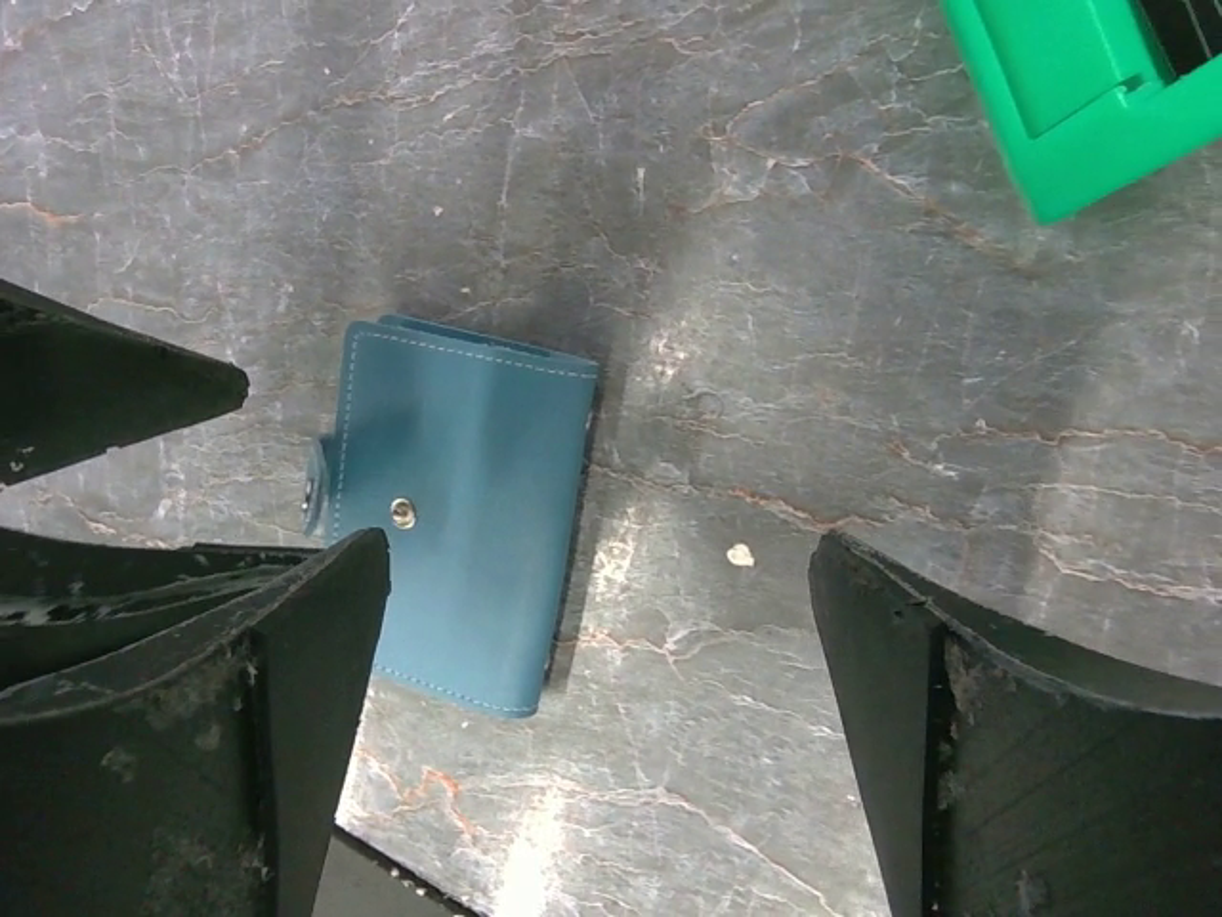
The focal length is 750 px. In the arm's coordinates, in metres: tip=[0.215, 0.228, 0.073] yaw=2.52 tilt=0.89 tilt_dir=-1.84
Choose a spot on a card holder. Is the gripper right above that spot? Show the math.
Card holder: at (451, 453)
Spot straight below the gripper: (687, 511)
Gap right in the image ≈ -0.062 m
Gap up in the image ≈ 0.017 m
Image right, in the arm's axes = (cos(yaw), sin(yaw)) = (cos(2.52), sin(2.52)) = (-0.813, 0.582)
Image up, in the arm's axes = (-sin(yaw), cos(yaw)) = (-0.582, -0.813)
Move = gap right × image right + gap up × image up = -0.062 × (-0.813, 0.582) + 0.017 × (-0.582, -0.813) = (0.041, -0.050) m
Target = tip + move = (0.215, 0.228) + (0.041, -0.050) = (0.256, 0.178) m
Length of the move = √(0.041² + (-0.050)²) = 0.065 m
Lined up (within 0.02 m)? 0.065 ≥ 0.02, so no
